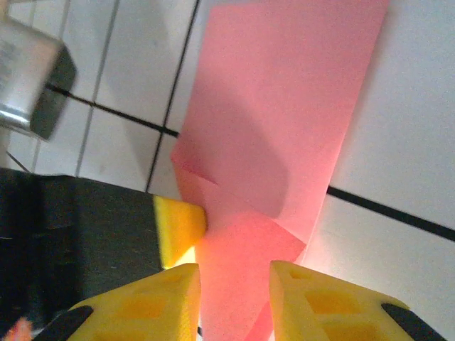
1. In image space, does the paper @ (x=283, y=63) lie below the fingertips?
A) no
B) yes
A)
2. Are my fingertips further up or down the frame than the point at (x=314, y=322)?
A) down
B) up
B)
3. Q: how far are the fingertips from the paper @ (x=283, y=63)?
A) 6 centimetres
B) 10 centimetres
B)
